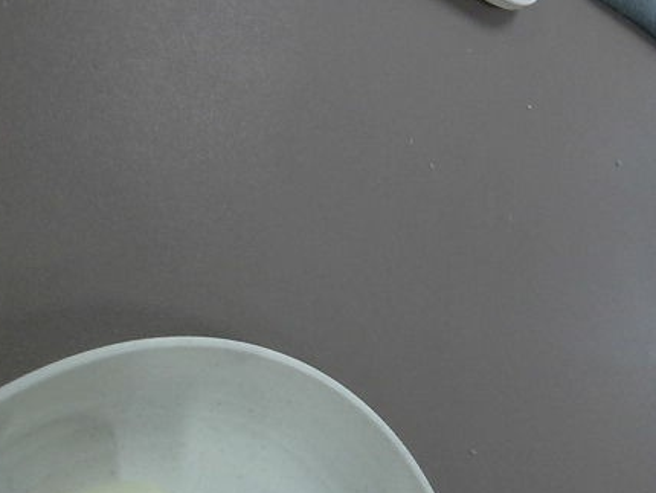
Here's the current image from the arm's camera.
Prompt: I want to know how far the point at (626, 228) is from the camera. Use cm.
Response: Looks like 39.7cm.

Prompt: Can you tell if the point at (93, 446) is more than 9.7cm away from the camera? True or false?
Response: True.

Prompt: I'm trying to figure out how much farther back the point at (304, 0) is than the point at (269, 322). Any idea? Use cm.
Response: Around 4.6cm deeper.

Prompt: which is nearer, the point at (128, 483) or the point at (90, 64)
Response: Going with the point at (128, 483).

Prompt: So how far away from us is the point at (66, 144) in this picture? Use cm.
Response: That's 21.4cm.

